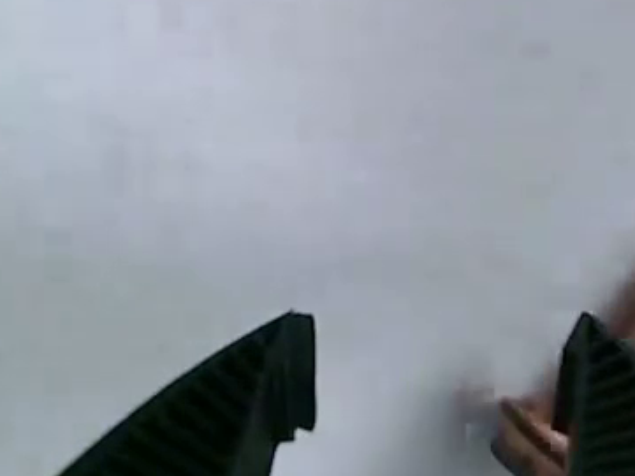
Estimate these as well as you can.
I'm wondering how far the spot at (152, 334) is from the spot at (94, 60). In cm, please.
Around 5.1 centimetres.

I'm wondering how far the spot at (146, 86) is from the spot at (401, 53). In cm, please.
Around 4.5 centimetres.

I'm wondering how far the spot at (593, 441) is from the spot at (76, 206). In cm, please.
Around 9.7 centimetres.

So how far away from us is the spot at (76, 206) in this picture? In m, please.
Around 0.146 metres.

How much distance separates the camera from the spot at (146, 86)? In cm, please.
Around 14.1 centimetres.

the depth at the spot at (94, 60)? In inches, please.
Around 5.5 inches.

